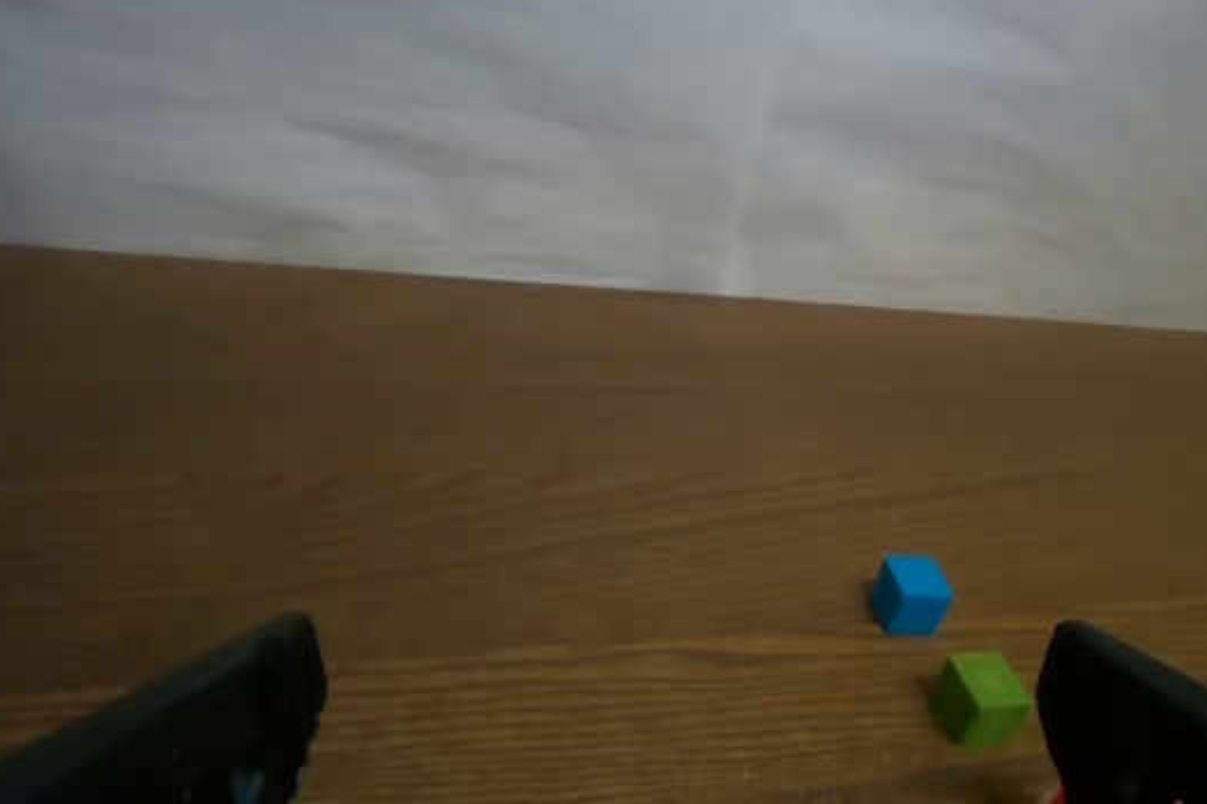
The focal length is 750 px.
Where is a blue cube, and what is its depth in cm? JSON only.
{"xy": [911, 597], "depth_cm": 34.4}
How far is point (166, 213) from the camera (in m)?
0.534
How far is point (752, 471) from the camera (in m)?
0.450
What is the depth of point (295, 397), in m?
0.429
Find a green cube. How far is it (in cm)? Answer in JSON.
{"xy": [982, 701], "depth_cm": 29.6}
